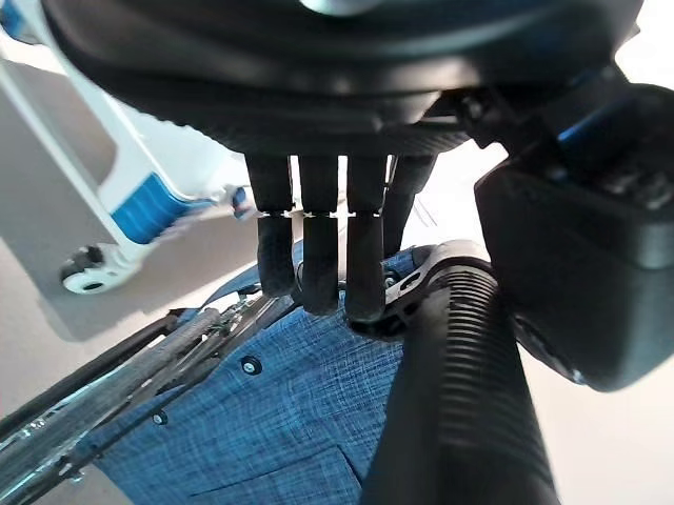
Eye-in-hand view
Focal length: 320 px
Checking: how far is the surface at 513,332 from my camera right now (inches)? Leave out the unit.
2.9
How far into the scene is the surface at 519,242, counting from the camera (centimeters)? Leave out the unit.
6.6
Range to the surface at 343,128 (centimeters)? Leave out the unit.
6.5
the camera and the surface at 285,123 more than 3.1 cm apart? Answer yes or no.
Yes.
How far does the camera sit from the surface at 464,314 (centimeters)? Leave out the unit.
7.6
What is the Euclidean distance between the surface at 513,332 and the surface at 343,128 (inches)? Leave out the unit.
2.3
